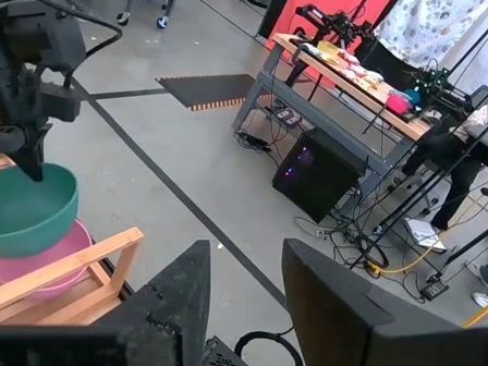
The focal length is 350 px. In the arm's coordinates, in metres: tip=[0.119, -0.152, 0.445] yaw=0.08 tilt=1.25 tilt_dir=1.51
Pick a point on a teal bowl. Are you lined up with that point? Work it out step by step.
Teal bowl: pixel (11, 212)
Where the gripper would land if lowered straight down: below the picture
Offset right in the picture ≈ -0.162 m
Offset up in the picture ≈ 0.263 m
Picture right, in the arm's axes = (cos(yaw), sin(yaw)) = (cos(0.08), sin(0.08)) = (0.997, 0.080)
Picture up, in the arm's axes = (-sin(yaw), cos(yaw)) = (-0.080, 0.997)
Move = offset right × picture right + offset up × picture up = -0.162 × (0.997, 0.080) + 0.263 × (-0.080, 0.997) = (-0.183, 0.249) m
Goal = tip + move = (0.119, -0.152) + (-0.183, 0.249) = (-0.064, 0.097) m
Distance to move = √((-0.183)² + 0.249²) = 0.309 m
Lined up (within 0.02 m)? 0.309 ≥ 0.02, so no
